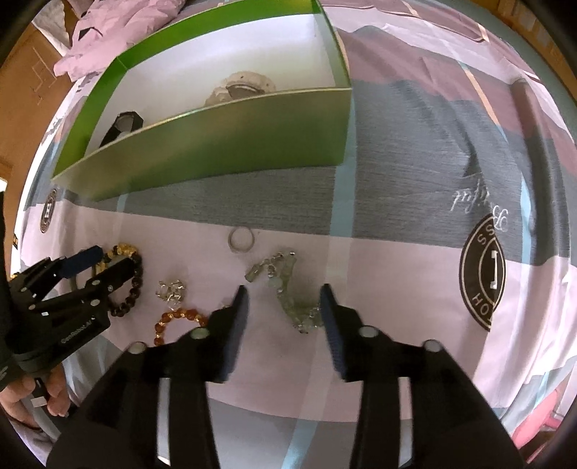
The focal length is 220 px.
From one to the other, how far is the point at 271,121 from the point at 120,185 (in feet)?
0.52

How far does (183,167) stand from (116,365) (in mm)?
138

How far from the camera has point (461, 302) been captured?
0.386ft

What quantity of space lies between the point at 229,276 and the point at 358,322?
94 millimetres

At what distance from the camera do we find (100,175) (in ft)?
0.45

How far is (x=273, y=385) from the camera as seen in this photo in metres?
0.13

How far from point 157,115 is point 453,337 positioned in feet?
1.16

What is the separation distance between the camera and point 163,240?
163 millimetres

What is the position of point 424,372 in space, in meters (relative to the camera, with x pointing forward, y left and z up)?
(0.053, -0.047, -0.046)

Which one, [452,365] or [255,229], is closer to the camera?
[452,365]

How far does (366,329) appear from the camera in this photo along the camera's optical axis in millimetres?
79

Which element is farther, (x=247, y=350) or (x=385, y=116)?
(x=385, y=116)

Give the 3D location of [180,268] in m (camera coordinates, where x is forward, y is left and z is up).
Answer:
(0.156, 0.081, -0.026)

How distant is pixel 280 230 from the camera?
0.15 meters

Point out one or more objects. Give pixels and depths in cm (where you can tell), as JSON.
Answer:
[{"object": "pale green bracelet", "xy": [289, 289]}, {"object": "bed", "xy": [415, 289], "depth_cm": 12.7}]

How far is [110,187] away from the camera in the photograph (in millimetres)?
163

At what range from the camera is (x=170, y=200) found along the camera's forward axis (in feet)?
0.56

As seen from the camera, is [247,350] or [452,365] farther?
[247,350]
